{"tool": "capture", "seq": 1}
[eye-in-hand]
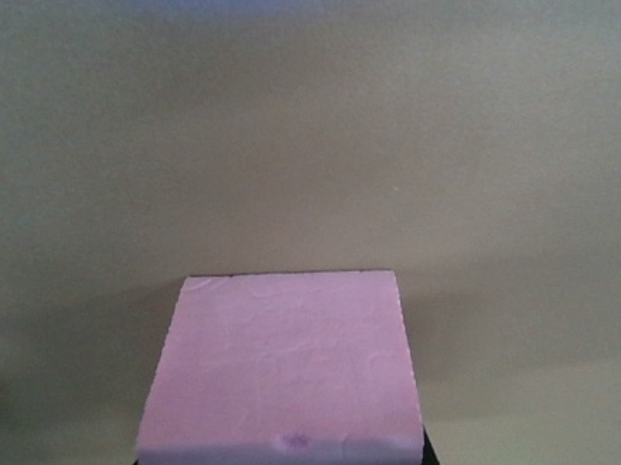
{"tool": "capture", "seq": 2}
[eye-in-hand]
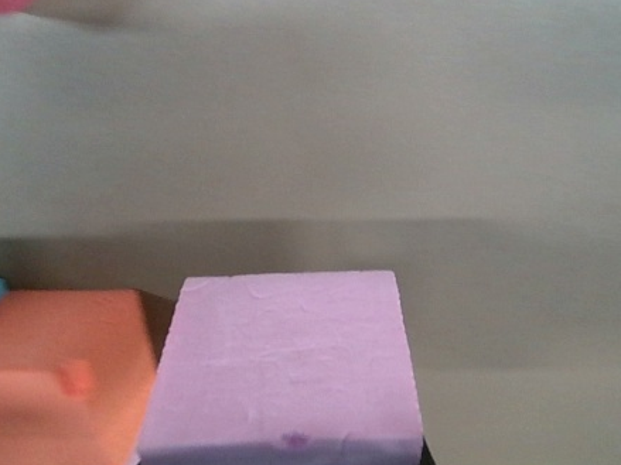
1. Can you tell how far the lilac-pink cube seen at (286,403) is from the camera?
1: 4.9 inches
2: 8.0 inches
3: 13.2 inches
1
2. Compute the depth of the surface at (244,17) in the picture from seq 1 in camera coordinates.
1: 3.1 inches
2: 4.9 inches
2
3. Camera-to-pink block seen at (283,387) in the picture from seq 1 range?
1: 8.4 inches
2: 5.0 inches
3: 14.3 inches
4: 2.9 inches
2
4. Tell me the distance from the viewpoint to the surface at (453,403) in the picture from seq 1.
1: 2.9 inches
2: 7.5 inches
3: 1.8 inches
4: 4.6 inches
2
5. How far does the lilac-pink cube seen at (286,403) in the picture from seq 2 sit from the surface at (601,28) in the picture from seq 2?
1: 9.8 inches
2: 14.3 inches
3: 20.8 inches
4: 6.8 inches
4
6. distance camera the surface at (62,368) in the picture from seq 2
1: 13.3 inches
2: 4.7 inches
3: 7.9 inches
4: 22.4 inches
3
